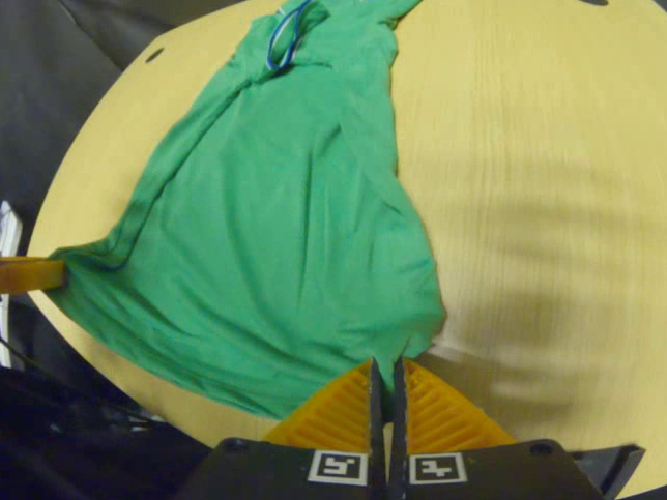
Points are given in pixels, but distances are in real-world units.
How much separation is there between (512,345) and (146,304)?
0.294 metres

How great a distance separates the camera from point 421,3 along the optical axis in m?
0.300

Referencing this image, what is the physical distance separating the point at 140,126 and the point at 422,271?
46.5 centimetres

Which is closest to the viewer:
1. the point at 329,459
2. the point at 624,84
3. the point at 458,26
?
the point at 329,459

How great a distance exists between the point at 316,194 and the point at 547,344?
20.0 centimetres

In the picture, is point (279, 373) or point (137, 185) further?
point (137, 185)

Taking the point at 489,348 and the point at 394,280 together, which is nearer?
the point at 489,348

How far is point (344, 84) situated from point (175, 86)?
1.051ft

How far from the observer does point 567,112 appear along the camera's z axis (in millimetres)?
193

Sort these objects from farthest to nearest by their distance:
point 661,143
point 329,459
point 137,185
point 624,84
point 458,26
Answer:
point 137,185 → point 458,26 → point 624,84 → point 661,143 → point 329,459

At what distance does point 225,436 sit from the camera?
0.692 ft

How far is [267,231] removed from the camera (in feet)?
0.833

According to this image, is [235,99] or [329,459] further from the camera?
[235,99]

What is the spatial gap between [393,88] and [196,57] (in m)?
0.398

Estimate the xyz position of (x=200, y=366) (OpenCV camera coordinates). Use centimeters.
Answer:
(-10.8, 10.4, 23.2)

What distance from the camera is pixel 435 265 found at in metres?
0.199

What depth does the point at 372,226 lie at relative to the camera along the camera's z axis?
0.736ft

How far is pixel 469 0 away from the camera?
0.276 metres

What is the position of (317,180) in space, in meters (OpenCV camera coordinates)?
(-0.013, -0.060, 0.252)

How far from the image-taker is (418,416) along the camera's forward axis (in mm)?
100

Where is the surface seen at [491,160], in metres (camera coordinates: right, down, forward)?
(0.110, -0.071, 0.207)

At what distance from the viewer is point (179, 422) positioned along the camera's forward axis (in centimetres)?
22.9
